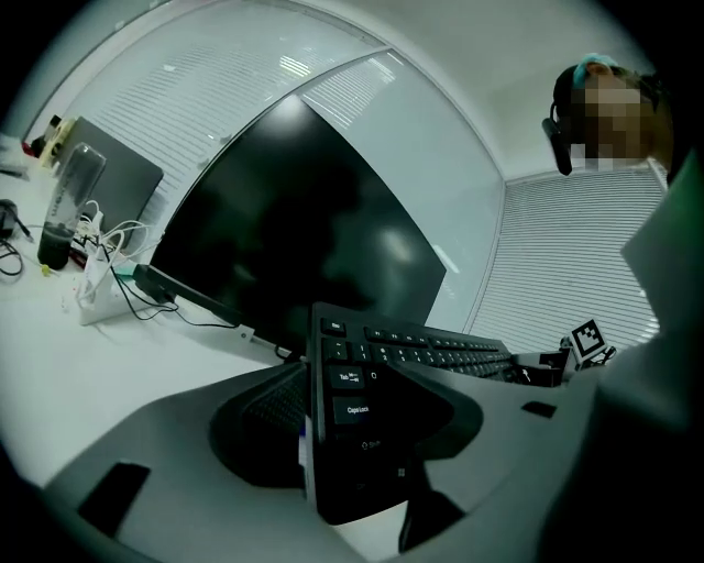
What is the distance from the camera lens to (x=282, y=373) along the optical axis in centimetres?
7.0

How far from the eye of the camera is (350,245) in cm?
30.1

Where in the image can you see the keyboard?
[369, 440]

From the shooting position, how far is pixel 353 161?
0.899 ft

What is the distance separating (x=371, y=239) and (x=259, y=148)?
25.1cm

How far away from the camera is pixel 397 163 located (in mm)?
542

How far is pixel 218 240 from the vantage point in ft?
0.621

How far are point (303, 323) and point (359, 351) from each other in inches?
7.59

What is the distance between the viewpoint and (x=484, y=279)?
802 millimetres

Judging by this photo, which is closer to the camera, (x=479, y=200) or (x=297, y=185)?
(x=297, y=185)

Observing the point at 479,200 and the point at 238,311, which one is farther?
the point at 479,200

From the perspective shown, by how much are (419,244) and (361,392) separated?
1.320ft

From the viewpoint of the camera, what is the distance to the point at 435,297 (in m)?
0.493

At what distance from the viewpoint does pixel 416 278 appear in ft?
1.390

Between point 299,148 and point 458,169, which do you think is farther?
point 458,169

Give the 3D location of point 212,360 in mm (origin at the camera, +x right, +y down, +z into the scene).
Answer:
(-245, 139, 230)

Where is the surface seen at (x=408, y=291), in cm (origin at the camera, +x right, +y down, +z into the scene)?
(15.0, 2.5, 41.4)

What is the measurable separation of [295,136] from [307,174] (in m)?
0.071
